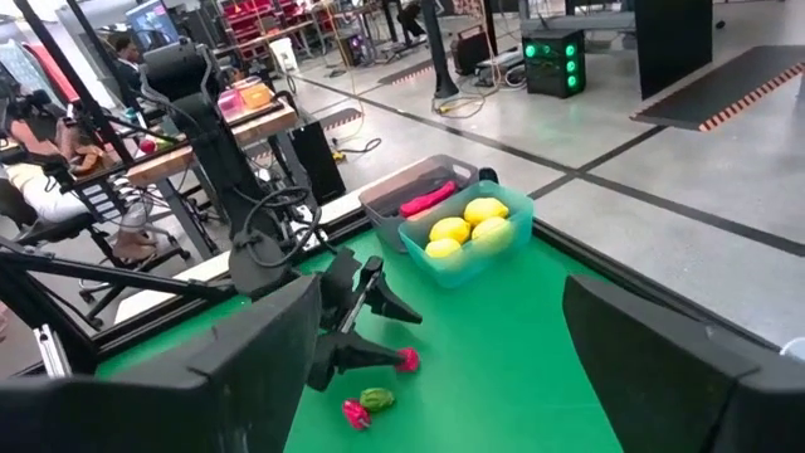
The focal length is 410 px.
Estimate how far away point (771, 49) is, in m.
3.130
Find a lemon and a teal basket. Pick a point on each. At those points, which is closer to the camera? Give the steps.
Lemon: at (484, 208), depth ~ 67.1 cm
Teal basket: at (457, 268), depth ~ 59.5 cm
Comparison: 59.5 < 67.1
Answer: teal basket
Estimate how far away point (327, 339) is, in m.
0.463
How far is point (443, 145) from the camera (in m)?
3.363
